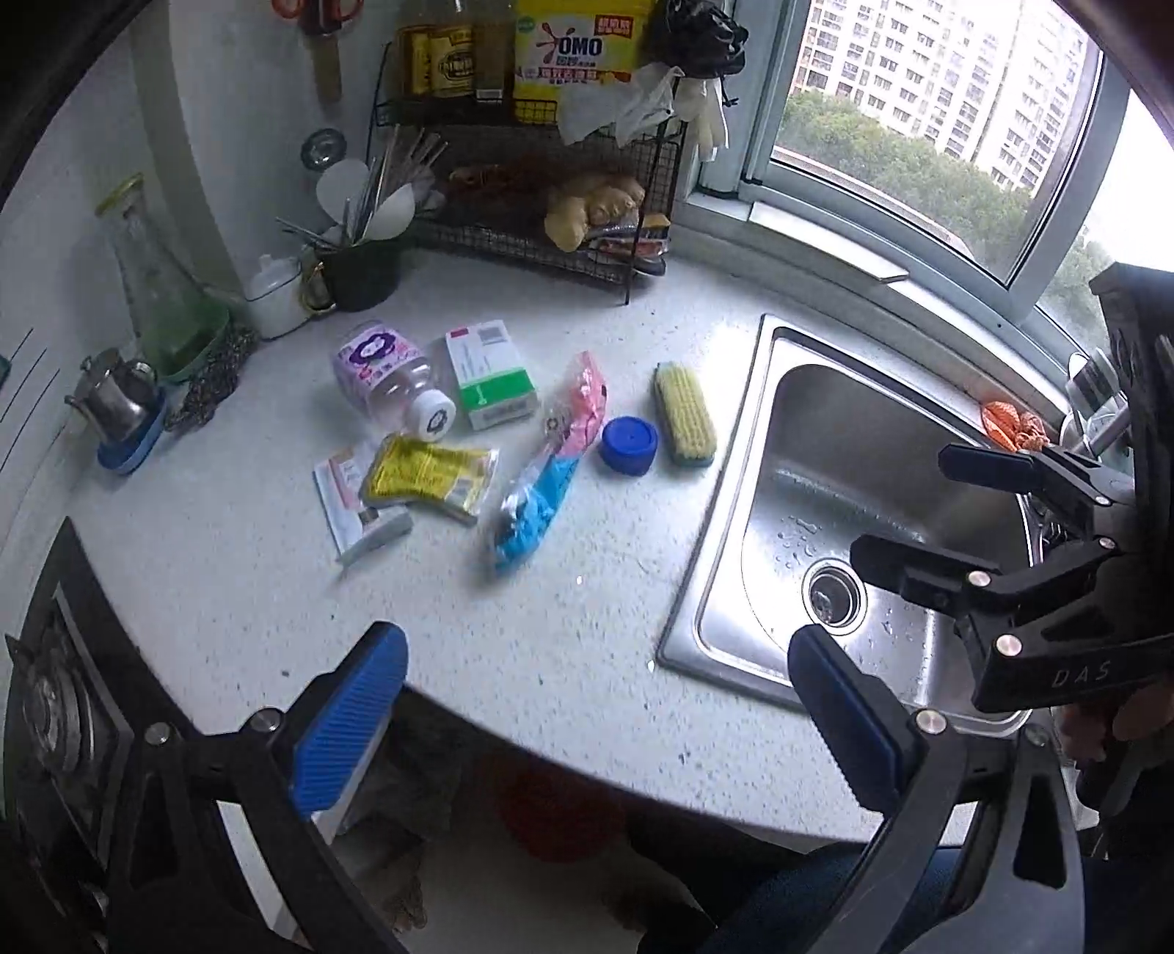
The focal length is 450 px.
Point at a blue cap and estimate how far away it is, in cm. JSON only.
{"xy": [626, 445], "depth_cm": 33.4}
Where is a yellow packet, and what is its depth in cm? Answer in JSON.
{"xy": [428, 477], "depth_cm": 32.0}
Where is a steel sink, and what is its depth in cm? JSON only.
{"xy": [742, 514], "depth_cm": 33.5}
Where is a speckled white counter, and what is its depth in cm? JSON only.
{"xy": [514, 624], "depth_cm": 27.7}
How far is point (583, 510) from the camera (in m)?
0.32
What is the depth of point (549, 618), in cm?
28.1
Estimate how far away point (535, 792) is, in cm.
72.6
